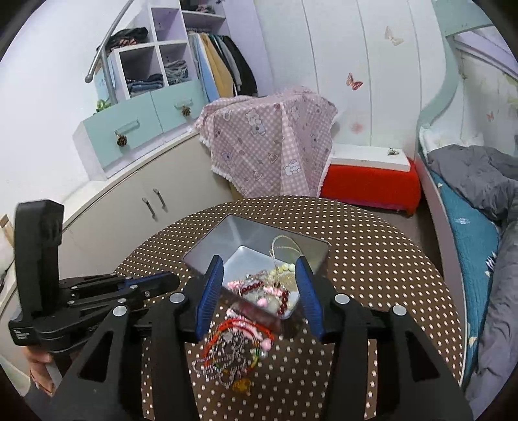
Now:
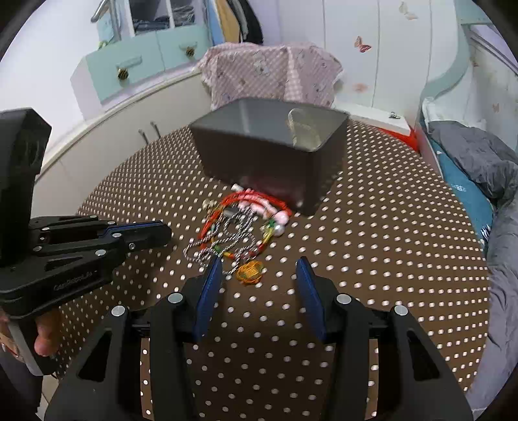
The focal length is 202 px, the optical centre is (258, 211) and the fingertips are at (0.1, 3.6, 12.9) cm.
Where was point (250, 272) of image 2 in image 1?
[242, 387]
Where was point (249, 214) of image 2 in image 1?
[241, 338]
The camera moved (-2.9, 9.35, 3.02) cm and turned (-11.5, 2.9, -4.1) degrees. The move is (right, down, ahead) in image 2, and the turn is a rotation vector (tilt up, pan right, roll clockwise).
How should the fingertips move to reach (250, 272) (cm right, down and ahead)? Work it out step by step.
Match in image 1: (242, 387)
Lens distortion: too large to triangulate
Depth by eye ≈ 13.5 cm
Right of the camera = (x - centre x) × depth / focal length = (250 - 258) × 13.5 / 202 = -0.5 cm
Down from the camera = (y - centre y) × depth / focal length = (272 - 211) × 13.5 / 202 = 4.1 cm
From the fingertips = (right, down, depth) - fingertips = (-0.5, 4.1, 13.5) - (0.1, 3.6, 12.9) = (-0.6, 0.5, 0.6) cm
Would the fingertips close on that exact spot? yes
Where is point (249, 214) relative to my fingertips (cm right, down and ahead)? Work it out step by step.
Match in image 1: (241, 338)
Lens distortion: too large to triangulate
Depth by eye ≈ 17.9 cm
Right of the camera = (x - centre x) × depth / focal length = (249 - 258) × 17.9 / 202 = -0.8 cm
Down from the camera = (y - centre y) × depth / focal length = (214 - 211) × 17.9 / 202 = 0.3 cm
From the fingertips = (right, down, depth) - fingertips = (-0.8, 0.3, 17.9) - (0.1, 3.6, 12.9) = (-0.9, -3.3, 5.0) cm
Would the fingertips close on that exact spot? no
